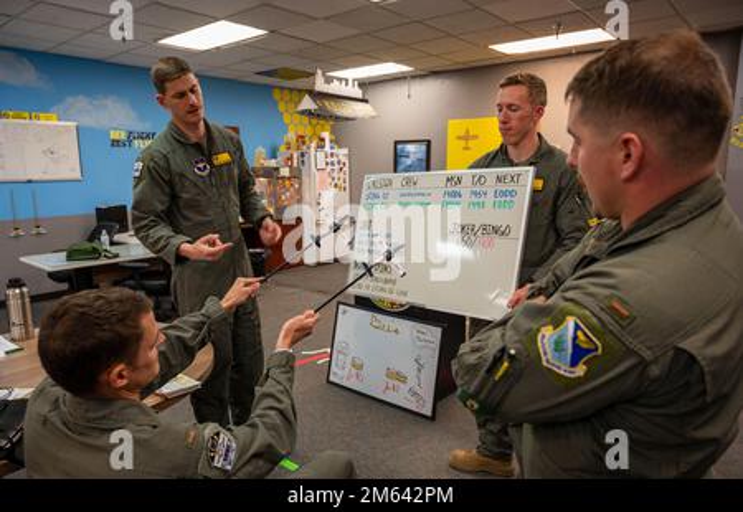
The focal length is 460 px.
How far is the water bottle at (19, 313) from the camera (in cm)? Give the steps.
Endpoints: (15, 277), (23, 341)
True size ~ 26.5 cm
Size in pixels = sqrt((23 - 15)**2 + (341 - 277)**2) = 64 px
Distance = focal length * true size / size in pixels = 460 * 26.5 / 64 = 190.5 cm
